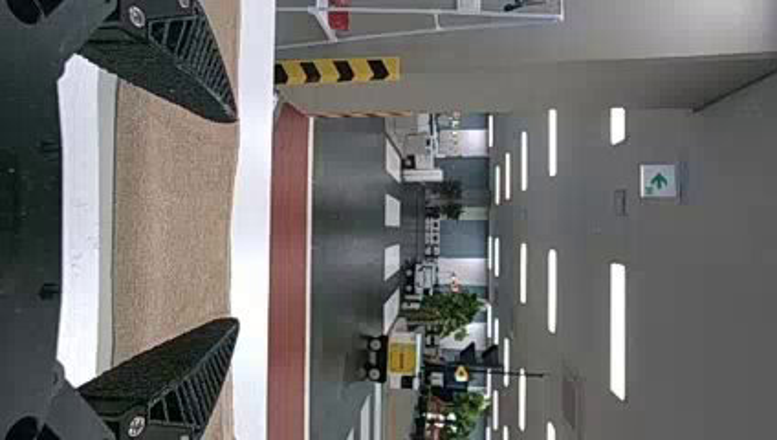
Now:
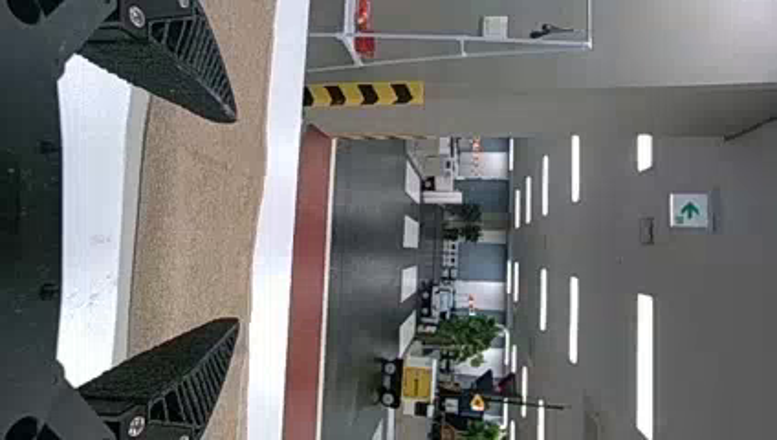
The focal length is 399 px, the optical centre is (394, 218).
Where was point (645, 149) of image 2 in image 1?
[619, 122]
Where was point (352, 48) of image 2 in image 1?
[326, 23]
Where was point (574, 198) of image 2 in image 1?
[551, 173]
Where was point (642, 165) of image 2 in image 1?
[615, 138]
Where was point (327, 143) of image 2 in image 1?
[303, 122]
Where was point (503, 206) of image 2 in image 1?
[483, 183]
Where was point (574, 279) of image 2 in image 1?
[552, 252]
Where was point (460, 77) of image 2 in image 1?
[436, 52]
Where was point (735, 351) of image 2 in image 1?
[699, 312]
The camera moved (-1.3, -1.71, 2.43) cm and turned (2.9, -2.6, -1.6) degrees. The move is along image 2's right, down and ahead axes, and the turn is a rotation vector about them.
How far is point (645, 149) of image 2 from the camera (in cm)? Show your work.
In image 1: (619, 122)
Lens distortion: small
Corrected for the turn = (619, 122) rotated by (-2.9, 2.6, 1.6) degrees = (643, 147)
Shift in x = 643 - 645 = -2 px, too small to triangulate
Depth ~ 369.5 cm
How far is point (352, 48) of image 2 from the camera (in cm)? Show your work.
In image 1: (326, 23)
Lens distortion: small
Corrected for the turn = (326, 23) rotated by (-2.9, 2.6, 1.6) degrees = (351, 47)
Shift in x = 351 - 352 = -1 px, too small to triangulate
Depth ~ 192.1 cm
